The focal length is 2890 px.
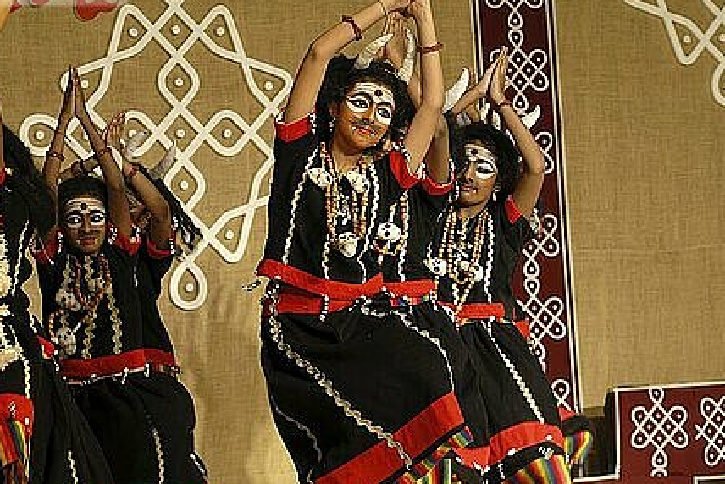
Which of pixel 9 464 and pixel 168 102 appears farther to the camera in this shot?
pixel 168 102

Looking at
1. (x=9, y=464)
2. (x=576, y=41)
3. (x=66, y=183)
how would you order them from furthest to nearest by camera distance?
(x=576, y=41), (x=66, y=183), (x=9, y=464)

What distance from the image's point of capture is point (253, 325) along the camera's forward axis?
32.5 ft

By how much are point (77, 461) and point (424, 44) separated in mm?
1464

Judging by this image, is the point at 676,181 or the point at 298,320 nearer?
the point at 298,320

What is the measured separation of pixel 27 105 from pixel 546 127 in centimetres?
200

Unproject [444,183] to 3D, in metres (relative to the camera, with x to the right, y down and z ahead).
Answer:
(0.23, -0.16, 8.07)

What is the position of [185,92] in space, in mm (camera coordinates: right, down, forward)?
(-607, -514, 9899)

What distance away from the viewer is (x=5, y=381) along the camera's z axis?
7105mm

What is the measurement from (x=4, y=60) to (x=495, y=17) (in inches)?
75.4

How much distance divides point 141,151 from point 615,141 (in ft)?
6.33

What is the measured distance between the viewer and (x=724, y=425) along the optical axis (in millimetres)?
10316

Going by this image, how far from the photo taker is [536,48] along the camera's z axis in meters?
10.5

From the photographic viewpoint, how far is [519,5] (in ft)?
34.5

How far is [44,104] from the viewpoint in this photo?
9.58 metres

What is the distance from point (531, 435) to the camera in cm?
834

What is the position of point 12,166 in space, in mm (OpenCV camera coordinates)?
(-936, -202, 7725)

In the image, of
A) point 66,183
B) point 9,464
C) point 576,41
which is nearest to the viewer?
point 9,464

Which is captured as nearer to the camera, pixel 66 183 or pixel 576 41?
pixel 66 183

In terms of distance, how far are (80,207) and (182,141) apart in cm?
150

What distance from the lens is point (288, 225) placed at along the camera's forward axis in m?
7.44

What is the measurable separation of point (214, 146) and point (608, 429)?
176cm

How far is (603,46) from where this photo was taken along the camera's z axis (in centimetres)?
1066
